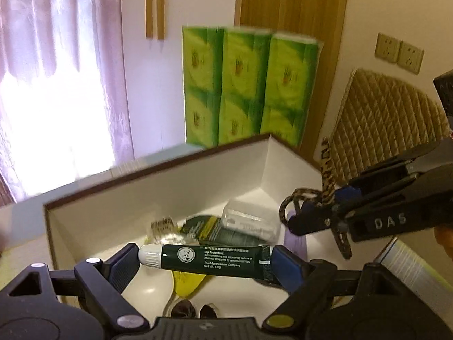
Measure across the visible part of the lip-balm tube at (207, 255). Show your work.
Actual size ≈ 1.7 cm
Edge pixels: (207, 274), (208, 245)
Size in the image = √((208 - 207)² + (274 - 245)²) = 29 px
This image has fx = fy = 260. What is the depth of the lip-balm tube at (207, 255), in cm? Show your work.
Distance from the camera = focal length · actual size / size in the image = 260 · 1.7 / 29 = 15.2 cm
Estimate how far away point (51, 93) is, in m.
0.998
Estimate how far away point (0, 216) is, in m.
0.370
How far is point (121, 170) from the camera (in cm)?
49.4
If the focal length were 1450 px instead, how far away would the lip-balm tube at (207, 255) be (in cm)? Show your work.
Distance from the camera = focal length · actual size / size in the image = 1450 · 1.7 / 29 = 85.0 cm
